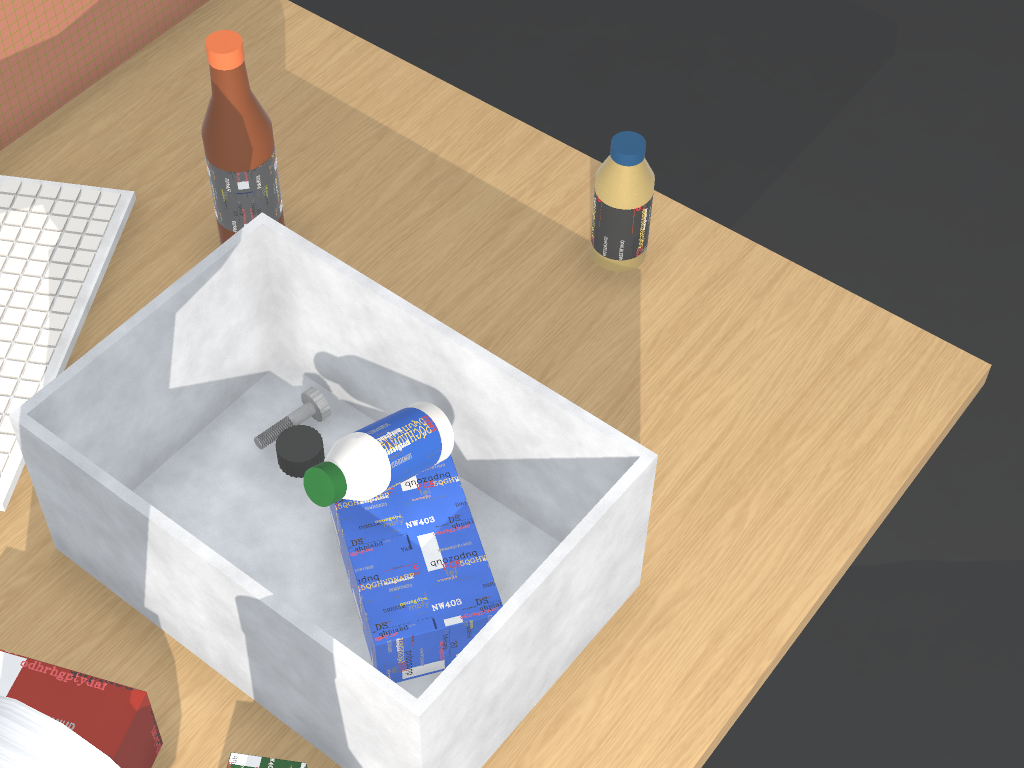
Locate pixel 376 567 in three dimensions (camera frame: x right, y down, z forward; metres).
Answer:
(-0.100, 0.135, 1.225)

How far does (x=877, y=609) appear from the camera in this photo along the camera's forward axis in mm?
2156

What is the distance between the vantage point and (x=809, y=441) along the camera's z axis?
139.1 cm

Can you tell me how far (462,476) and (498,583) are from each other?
0.105 meters

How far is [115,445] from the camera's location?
1.293 m

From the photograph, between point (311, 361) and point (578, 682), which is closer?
point (578, 682)

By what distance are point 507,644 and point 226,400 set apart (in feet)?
1.322

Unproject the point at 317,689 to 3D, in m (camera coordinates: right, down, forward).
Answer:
(-0.132, 0.207, 1.127)

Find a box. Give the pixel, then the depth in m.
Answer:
(416, 572), 1.223 m

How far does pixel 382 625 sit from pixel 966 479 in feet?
4.295

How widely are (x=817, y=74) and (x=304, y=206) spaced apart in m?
1.491

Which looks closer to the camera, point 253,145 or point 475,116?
point 253,145

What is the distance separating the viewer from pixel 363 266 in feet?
4.948

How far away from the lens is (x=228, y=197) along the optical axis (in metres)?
1.444

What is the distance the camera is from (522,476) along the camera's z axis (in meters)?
1.292

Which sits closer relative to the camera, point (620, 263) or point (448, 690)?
point (448, 690)

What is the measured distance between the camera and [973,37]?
9.461 feet

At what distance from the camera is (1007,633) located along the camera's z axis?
84.11 inches
